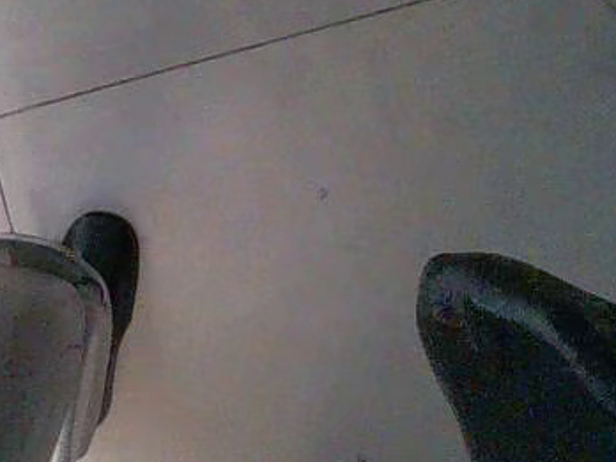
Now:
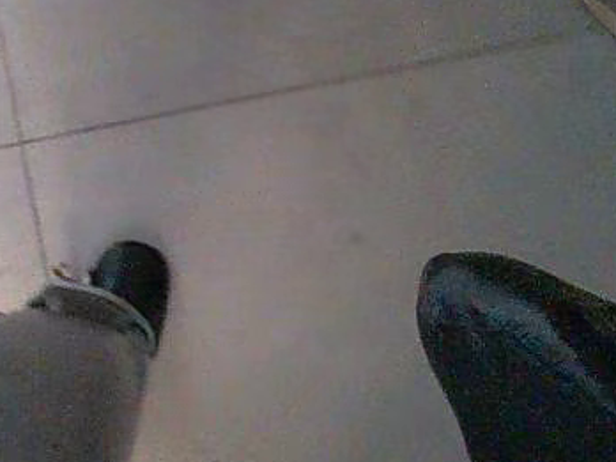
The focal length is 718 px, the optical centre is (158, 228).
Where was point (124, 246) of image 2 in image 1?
[91, 218]
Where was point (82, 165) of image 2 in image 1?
[44, 138]
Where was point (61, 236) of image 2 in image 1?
[28, 211]
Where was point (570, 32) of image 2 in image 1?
out of view
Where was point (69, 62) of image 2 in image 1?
[24, 36]
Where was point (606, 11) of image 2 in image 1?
out of view
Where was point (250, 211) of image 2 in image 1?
[215, 173]
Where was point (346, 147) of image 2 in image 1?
[307, 103]
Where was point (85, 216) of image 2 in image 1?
[51, 189]
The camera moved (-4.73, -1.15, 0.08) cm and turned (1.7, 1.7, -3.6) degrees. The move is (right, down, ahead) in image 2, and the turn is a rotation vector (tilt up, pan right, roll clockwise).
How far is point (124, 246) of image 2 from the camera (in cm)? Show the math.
Match in image 1: (91, 218)
Lens distortion: small
Without the rotation = (91, 218) rotated by (-1.7, -1.7, 3.6) degrees = (70, 234)
Parallax in x = 70 - 124 = -54 px
Pixels from centre = 70 - 158 = -88 px
Depth = (focal length * move right - pixels from centre * move ahead) / parallax = (718 * (-4.73) - (-88) * 0.08) / (-54) = (-3396.14 - (-7.04)) / (-54) = -3389.1 / (-54) = 62.8 cm
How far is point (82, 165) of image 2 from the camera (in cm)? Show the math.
Match in image 1: (44, 138)
Lens distortion: small
Without the rotation = (44, 138) rotated by (-1.7, -1.7, 3.6) degrees = (28, 152)
Parallax in x = 28 - 82 = -54 px
Pixels from centre = 28 - 158 = -130 px
Depth = (focal length * move right - pixels from centre * move ahead) / parallax = (718 * (-4.73) - (-130) * 0.08) / (-54) = (-3396.14 - (-10.4)) / (-54) = -3385.74 / (-54) = 62.7 cm
